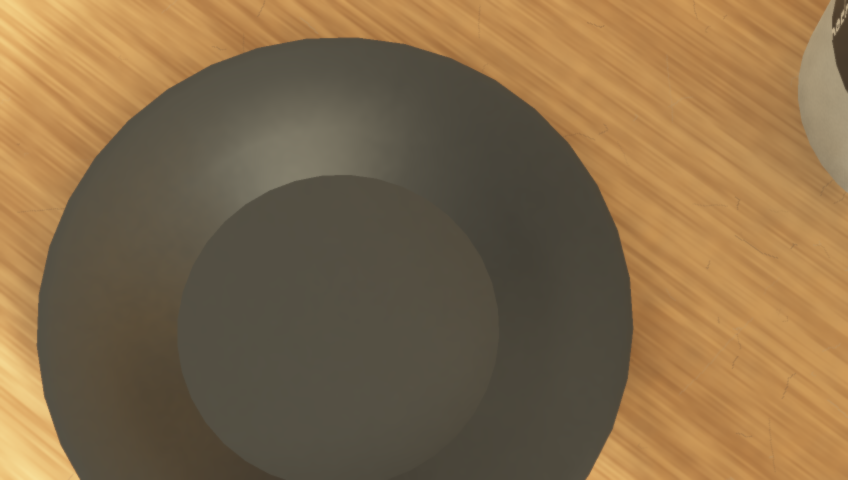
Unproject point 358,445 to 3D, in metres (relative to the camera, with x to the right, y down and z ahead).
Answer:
(-0.017, 0.052, 0.426)

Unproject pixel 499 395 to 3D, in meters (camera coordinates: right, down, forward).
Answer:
(0.019, 0.040, 0.428)

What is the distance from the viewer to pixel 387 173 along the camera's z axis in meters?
0.45

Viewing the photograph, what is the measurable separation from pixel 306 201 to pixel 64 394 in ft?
0.27

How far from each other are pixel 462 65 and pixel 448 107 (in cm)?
1.2

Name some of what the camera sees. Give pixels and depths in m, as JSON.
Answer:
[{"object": "plate", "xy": [335, 281], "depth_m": 0.439}]

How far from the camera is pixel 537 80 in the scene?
1.507 ft

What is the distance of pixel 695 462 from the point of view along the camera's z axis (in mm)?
429

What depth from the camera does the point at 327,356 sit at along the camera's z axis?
0.43 metres

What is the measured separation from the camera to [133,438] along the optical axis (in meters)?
0.42

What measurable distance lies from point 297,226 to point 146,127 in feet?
0.15

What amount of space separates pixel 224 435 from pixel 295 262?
0.05 m

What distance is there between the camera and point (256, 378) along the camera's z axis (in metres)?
0.43

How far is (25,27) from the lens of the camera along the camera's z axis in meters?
0.46

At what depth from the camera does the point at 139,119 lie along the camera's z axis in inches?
17.11
